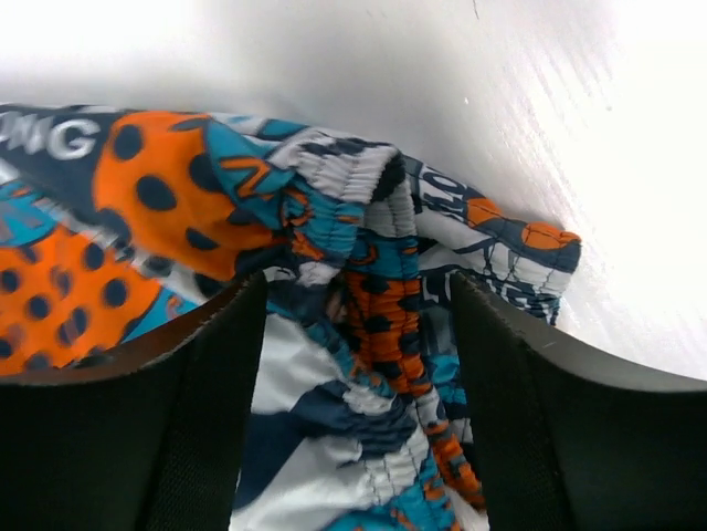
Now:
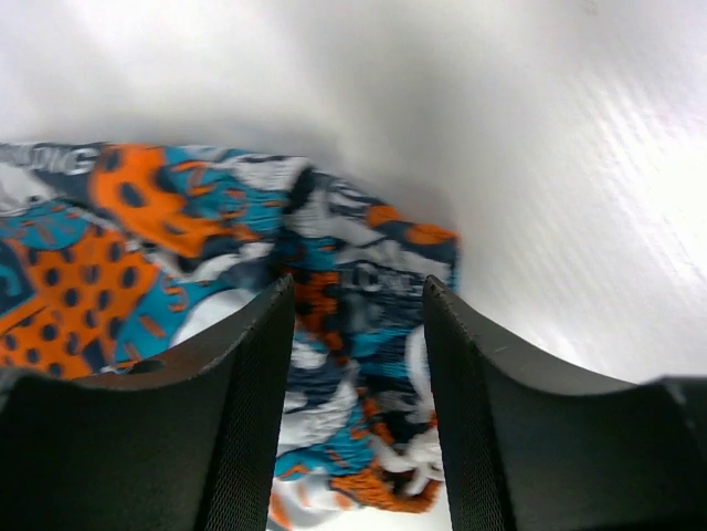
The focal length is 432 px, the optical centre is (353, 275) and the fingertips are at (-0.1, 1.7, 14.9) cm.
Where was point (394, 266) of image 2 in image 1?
[499, 275]
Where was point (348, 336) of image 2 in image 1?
[429, 359]
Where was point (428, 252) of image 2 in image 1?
[549, 259]
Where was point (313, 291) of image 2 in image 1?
[389, 303]
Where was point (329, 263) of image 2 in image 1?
[410, 269]
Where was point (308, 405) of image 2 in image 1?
[366, 456]
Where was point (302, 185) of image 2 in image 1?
[390, 173]
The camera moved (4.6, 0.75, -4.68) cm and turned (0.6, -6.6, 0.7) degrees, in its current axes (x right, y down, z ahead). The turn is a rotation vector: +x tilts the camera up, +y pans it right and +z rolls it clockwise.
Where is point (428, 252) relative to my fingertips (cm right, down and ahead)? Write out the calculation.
Match in image 1: (549, 259)
Lens distortion: small
Without the rotation = (549, 259) rotated by (-0.6, 6.6, -0.7) degrees = (612, 260)
Parallax in x = 612 - 428 = 184 px
Pixels from centre = 612 - 353 = 259 px
Depth = (focal length · move right - pixels from centre · move ahead) / parallax = (432 · 4.6 - 259 · (-4.68)) / 184 = (1987.2 - (-1212.12)) / 184 = 3199.32 / 184 = 17.4 cm
Right of the camera = (x - centre x) · depth / focal length = (428 - 353) · 17.4 / 432 = 3.0 cm
Down from the camera = (y - centre y) · depth / focal length = (252 - 275) · 17.4 / 432 = -0.9 cm
Offset = (right, down, depth) - fingertips = (3.0, -0.9, 17.4) - (-0.1, 1.7, 14.9) = (3.1, -2.6, 2.5) cm
Between the fingers? no
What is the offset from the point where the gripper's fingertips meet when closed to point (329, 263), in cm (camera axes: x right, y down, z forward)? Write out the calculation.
Match in image 1: (410, 269)
Lens distortion: small
Without the rotation = (410, 269) rotated by (-0.6, 6.6, -0.7) degrees = (462, 272)
Parallax in x = 462 - 329 = 133 px
Pixels from centre = 462 - 353 = 109 px
Depth = (focal length · move right - pixels from centre · move ahead) / parallax = (432 · 4.6 - 109 · (-4.68)) / 133 = (1987.2 - (-510.12)) / 133 = 2497.32 / 133 = 18.8 cm
Right of the camera = (x - centre x) · depth / focal length = (329 - 353) · 18.8 / 432 = -1.0 cm
Down from the camera = (y - centre y) · depth / focal length = (263 - 275) · 18.8 / 432 = -0.5 cm
Offset = (right, down, depth) - fingertips = (-1.0, -0.5, 18.8) - (-0.1, 1.7, 14.9) = (-0.9, -2.2, 3.9) cm
Between the fingers? no
